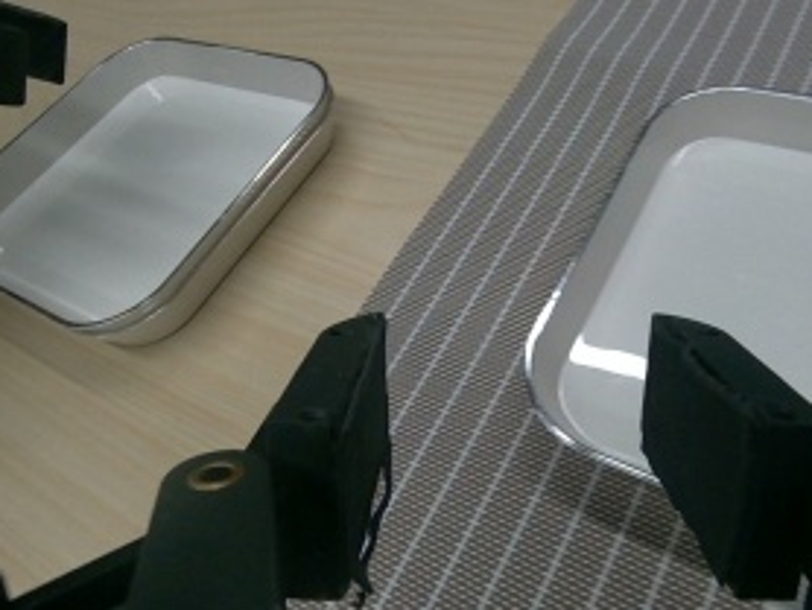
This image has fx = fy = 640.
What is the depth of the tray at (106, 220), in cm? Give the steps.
Real size ≈ 15.3 cm
Edge pixels: (25, 301), (270, 56)
Apparent size = √((270 − 25)² + (301 − 56)²) = 346 px
Distance from the camera = focal length × real size ÷ apparent size = 640 × 15.3 ÷ 346 = 28.3 cm
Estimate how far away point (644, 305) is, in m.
0.209
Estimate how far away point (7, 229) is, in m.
0.297
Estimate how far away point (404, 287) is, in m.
0.234
